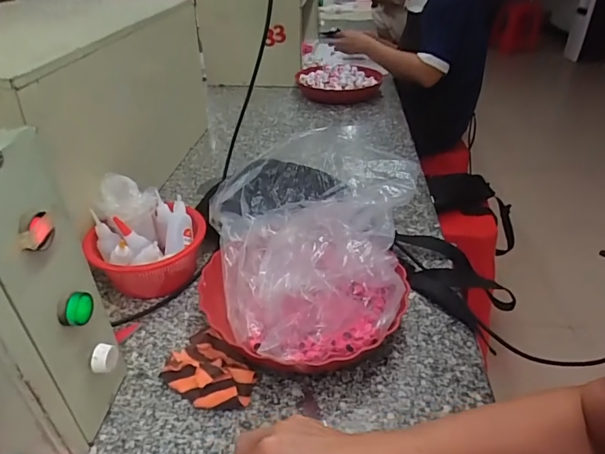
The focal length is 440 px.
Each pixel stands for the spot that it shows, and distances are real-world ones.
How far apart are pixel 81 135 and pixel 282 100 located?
1.958 ft

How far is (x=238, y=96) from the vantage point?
1.262m

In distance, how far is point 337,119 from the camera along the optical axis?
44.15 inches

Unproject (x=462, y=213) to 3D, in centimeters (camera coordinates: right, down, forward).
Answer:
(43.4, -3.6, 118.9)

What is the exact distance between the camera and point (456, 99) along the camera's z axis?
55.49 inches

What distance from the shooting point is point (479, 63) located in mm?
1396

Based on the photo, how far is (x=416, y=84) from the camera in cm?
127.8

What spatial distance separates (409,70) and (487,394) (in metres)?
1.024

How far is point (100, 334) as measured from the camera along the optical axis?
41.0 centimetres

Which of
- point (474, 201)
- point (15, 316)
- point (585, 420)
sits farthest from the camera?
point (474, 201)

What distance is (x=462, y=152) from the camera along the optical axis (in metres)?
1.561

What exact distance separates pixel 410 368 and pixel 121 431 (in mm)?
305

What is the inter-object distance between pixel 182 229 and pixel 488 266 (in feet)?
2.831

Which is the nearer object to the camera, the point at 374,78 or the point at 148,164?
the point at 374,78

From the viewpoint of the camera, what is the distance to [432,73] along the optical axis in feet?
4.229

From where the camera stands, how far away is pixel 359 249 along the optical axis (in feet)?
1.596

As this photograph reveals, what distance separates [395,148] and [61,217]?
751 millimetres

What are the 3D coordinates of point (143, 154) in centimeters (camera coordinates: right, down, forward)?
(-52.6, -23.9, 145.2)

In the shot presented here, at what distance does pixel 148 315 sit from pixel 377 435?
0.329m

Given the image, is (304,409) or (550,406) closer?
(550,406)

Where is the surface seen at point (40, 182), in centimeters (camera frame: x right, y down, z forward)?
(-19.5, -3.3, 32.7)

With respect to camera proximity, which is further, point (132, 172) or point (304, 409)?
point (132, 172)

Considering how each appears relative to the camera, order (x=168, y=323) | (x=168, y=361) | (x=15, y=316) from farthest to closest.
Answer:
(x=168, y=323) → (x=168, y=361) → (x=15, y=316)
